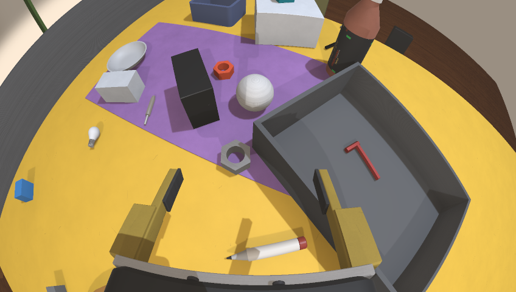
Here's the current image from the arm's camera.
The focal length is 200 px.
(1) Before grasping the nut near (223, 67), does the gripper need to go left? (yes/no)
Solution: yes
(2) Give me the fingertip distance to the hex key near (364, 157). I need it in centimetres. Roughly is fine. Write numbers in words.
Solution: twenty-two centimetres
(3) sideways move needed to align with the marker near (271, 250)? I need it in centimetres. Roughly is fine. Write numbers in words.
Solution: two centimetres to the right
